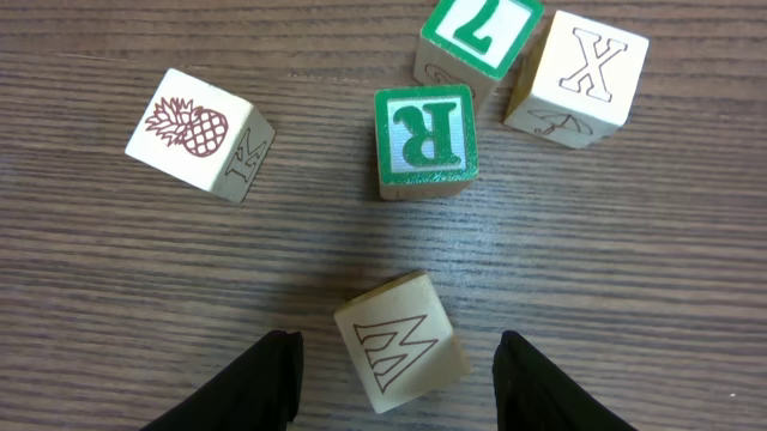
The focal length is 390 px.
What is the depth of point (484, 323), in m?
0.144
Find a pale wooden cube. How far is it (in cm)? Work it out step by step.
Position in the image: (204, 135)
Edge pixels: (182, 180), (224, 92)
Size in pixels = sqrt((224 - 182)**2 + (180 - 92)**2) = 98 px
Physical size ~ 3.0 cm
Distance = focal length * physical size / size in pixels = 390 * 3.0 / 98 = 11.9 cm
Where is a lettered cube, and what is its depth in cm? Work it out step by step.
Position in the image: (581, 67)
Edge pixels: (558, 141), (597, 23)
Size in pixels = sqrt((597 - 558)**2 + (141 - 23)**2) = 124 px
Physical size ~ 3.9 cm
Distance = focal length * physical size / size in pixels = 390 * 3.9 / 124 = 12.3 cm
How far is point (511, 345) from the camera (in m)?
0.085
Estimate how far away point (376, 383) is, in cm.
11.4
